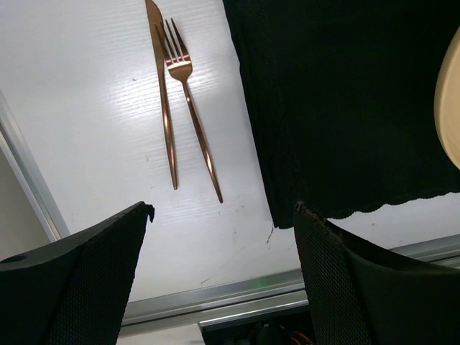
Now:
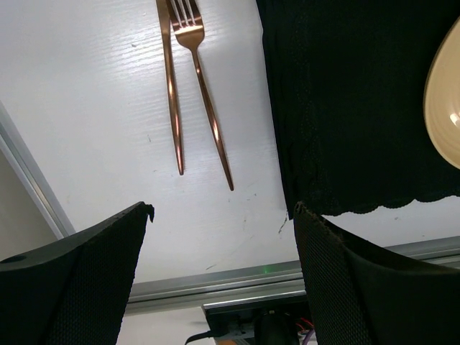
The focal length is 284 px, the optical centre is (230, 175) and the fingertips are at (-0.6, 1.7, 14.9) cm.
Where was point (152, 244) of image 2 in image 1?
[149, 260]
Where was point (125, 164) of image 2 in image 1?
[125, 182]
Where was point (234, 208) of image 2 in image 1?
[224, 220]
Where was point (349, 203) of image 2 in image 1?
[328, 209]
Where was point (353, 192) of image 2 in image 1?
[331, 199]
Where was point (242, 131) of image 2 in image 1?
[228, 149]
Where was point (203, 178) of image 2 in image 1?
[194, 193]
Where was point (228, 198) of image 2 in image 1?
[218, 210]
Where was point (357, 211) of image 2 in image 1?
[336, 217]
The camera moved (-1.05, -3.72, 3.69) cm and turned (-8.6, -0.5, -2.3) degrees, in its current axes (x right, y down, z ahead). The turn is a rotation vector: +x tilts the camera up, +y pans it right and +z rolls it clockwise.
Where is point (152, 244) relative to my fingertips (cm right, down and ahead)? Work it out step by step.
Same point in image 1: (149, 260)
Lens distortion: small
Without the rotation = (149, 260) rotated by (8.6, 0.5, 2.3) degrees = (152, 212)
Disparity in y = 212 - 244 = -32 px
Pixels from centre = 212 - 175 = 37 px
Depth = (focal length * move down - pixels from centre * move ahead) / disparity = (284 * (-3.72) - 37 * 3.69) / (-32) = (-1056.48 - 136.53) / (-32) = -1193.01 / (-32) = 37.3 cm
Right of the camera: about -10.2 cm
Down from the camera: about 9.3 cm
From the fingertips = (right, down, depth) - fingertips = (-10.2, 9.3, 37.3) - (-0.6, 1.7, 14.9) = (-9.6, 7.6, 22.4) cm
Would the fingertips close on that exact spot? no
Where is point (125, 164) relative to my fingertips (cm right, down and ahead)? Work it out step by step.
Same point in image 1: (125, 182)
Lens distortion: small
Without the rotation = (125, 182) rotated by (8.6, 0.5, 2.3) degrees = (128, 135)
Disparity in y = 135 - 164 = -29 px
Pixels from centre = 135 - 175 = -40 px
Depth = (focal length * move down - pixels from centre * move ahead) / disparity = (284 * (-3.72) - (-40) * 3.69) / (-29) = (-1056.48 - (-147.6)) / (-29) = -908.88 / (-29) = 31.3 cm
Right of the camera = (x - centre x) * depth / focal length = (125 - 230) * 31.3 / 284 = -11.6 cm
Down from the camera = (y - centre y) * depth / focal length = (164 - 175) * 31.3 / 284 = -1.2 cm
From the fingertips = (right, down, depth) - fingertips = (-11.6, -1.2, 31.3) - (-0.6, 1.7, 14.9) = (-11.0, -2.9, 16.4) cm
Would the fingertips close on that exact spot? no
